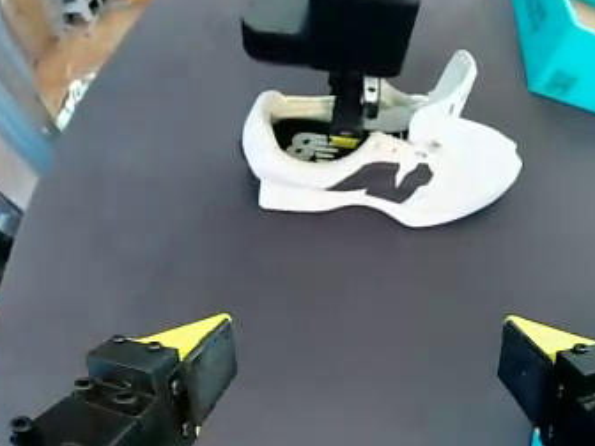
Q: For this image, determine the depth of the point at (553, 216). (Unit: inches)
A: ~14.5 inches
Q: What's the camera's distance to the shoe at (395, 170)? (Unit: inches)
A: ~12.6 inches
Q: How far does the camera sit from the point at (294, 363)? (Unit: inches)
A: ~13.2 inches
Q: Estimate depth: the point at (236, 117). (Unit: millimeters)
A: ~438 millimeters
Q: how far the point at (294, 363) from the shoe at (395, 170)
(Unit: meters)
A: ~0.203 meters
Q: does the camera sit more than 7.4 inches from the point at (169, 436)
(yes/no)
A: no
